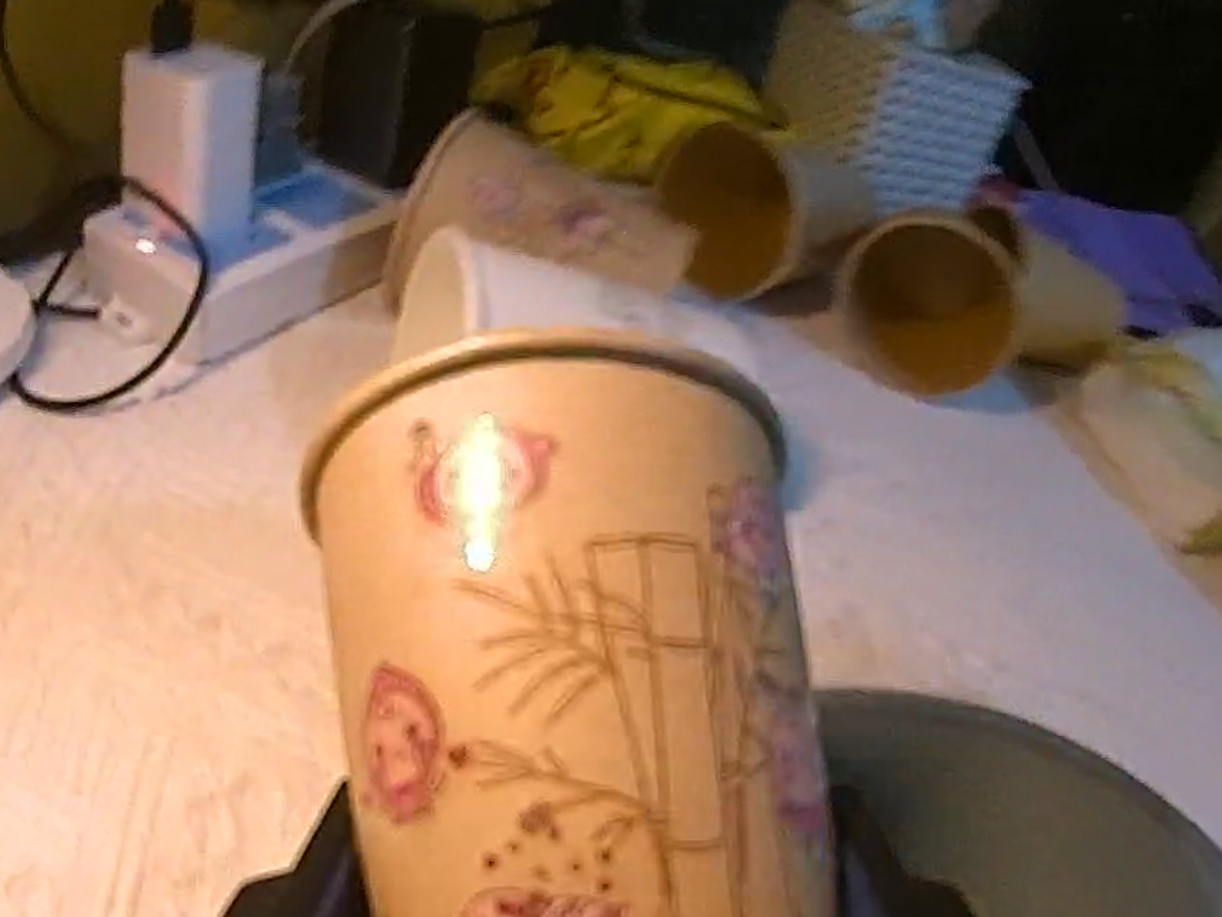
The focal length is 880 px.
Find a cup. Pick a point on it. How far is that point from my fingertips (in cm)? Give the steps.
Where the fingertips would meet: at (590, 816), depth ≈ 13.1 cm
Cup: at (545, 522), depth ≈ 9.0 cm
Ahead = object depth − fingertip depth = 9.0 − 13.1 = -4.1 cm
Right of the fingertips ≈ -0.5 cm
Down from the fingertips ≈ -4.2 cm
Straight-line distance = √(ahead² + right² + down²) = √((-4.1)² + (-0.5)² + (-4.2)²) = 5.9 cm
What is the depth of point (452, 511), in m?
0.09
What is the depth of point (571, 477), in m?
0.09
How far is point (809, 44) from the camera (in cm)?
36.0
